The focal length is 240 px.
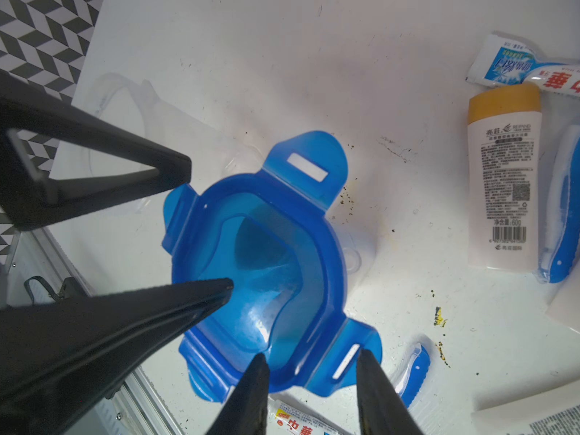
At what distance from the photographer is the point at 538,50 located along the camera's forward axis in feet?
0.575

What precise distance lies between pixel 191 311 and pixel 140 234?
31.8 cm

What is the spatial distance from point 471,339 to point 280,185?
0.196 meters

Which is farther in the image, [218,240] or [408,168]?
[408,168]

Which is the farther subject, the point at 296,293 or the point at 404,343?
the point at 404,343

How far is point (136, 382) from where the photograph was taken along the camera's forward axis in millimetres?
348

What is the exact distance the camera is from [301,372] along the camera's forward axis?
0.095 meters

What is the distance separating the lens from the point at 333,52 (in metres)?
0.244

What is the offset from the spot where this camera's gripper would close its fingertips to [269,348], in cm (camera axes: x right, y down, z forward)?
(-1.3, 0.0, 1.3)

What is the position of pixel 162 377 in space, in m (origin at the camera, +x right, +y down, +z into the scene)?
(-0.172, 0.203, 0.326)

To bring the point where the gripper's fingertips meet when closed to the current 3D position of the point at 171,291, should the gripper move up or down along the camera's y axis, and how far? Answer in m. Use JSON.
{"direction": "up", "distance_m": 0.030}

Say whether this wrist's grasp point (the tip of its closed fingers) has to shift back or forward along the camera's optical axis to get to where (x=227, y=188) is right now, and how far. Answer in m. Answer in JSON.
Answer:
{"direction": "forward", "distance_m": 0.019}

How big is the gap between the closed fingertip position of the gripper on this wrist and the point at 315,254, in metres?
0.041

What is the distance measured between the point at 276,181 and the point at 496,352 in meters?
0.210

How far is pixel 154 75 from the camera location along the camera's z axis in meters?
0.356

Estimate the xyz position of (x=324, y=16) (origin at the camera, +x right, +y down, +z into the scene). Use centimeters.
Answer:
(3.5, -18.7, 25.0)

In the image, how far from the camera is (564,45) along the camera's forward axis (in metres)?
0.169

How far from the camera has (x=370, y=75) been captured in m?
0.227

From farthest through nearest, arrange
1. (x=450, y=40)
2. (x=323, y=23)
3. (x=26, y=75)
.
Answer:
(x=26, y=75) → (x=323, y=23) → (x=450, y=40)

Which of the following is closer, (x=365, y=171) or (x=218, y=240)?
(x=218, y=240)

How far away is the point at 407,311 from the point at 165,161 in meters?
0.208

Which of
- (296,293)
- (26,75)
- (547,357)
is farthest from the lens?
(26,75)

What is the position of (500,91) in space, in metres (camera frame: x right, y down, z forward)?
(0.147, -0.083, 0.168)

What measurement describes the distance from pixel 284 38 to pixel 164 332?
286mm

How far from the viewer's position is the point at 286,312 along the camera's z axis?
0.336ft

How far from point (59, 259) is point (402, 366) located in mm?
562

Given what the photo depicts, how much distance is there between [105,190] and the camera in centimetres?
12.2
